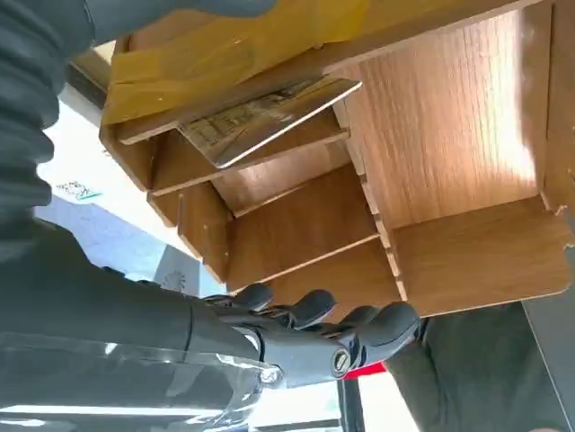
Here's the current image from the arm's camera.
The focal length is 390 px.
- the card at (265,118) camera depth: 13.3 centimetres
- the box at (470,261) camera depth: 23.2 centimetres
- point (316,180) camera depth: 23.4 centimetres
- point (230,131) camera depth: 13.6 centimetres
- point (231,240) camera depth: 25.1 centimetres
